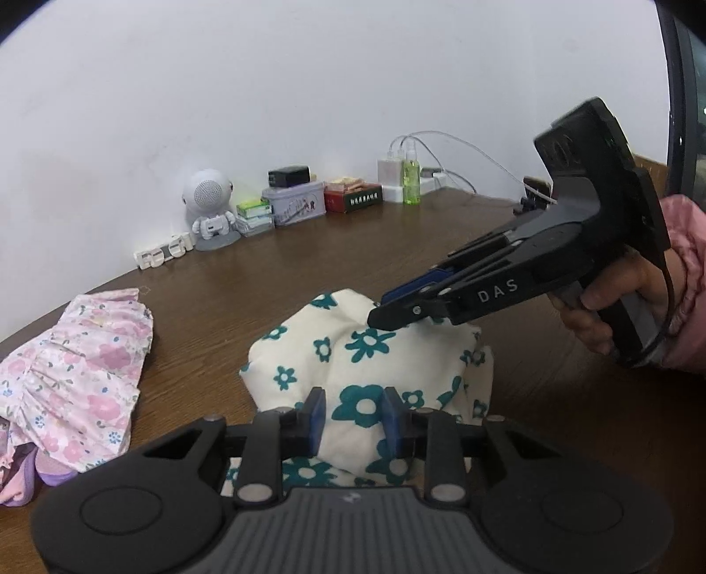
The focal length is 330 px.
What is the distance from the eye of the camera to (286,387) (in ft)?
0.51

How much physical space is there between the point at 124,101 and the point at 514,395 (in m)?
0.66

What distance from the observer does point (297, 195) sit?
55.6cm

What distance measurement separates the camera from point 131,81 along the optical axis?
0.34 metres

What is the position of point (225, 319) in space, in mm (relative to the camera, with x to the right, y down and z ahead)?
(-132, 1, 325)

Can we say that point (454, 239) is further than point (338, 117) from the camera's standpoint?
No

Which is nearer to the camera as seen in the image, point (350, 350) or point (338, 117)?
point (350, 350)

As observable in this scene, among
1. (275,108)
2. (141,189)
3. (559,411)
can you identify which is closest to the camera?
(559,411)

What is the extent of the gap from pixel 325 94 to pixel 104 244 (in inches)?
20.28

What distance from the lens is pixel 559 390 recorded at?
20.8 centimetres

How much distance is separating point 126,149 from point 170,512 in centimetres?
58.4

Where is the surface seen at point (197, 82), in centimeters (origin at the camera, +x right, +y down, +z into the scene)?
(-27.0, -41.0, 41.5)

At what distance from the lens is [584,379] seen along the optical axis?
0.21 metres

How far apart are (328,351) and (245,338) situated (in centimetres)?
15.0

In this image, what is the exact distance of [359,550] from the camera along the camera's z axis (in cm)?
4.5

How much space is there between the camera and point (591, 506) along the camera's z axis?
0.155 feet

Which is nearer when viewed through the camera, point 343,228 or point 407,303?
point 407,303

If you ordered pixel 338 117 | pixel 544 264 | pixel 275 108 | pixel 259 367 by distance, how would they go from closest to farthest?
pixel 544 264 < pixel 259 367 < pixel 275 108 < pixel 338 117

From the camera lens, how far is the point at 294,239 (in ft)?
1.63

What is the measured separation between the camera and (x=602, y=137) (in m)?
0.11

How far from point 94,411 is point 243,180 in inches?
19.47

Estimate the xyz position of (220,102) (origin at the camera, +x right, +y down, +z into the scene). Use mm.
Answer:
(-236, -385, 459)

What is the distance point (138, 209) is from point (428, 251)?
48.2cm
